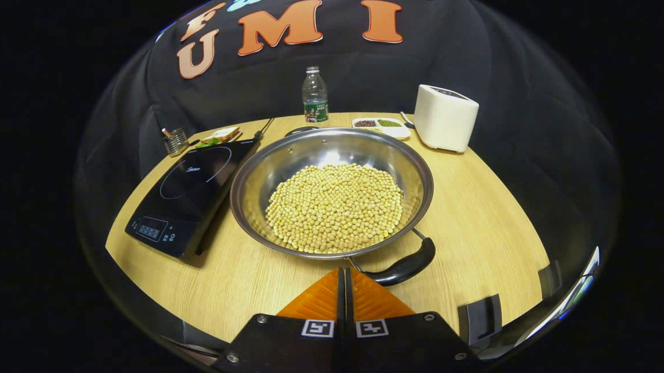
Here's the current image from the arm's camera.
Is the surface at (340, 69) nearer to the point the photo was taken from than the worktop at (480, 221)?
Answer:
nope
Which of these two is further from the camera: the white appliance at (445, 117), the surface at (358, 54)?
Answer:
the surface at (358, 54)
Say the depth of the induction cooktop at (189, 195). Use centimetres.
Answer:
22.9cm
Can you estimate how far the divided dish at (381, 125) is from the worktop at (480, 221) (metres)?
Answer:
0.389m
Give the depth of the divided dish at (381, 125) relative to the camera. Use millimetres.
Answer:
485mm
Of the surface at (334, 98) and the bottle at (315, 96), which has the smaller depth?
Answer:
the bottle at (315, 96)
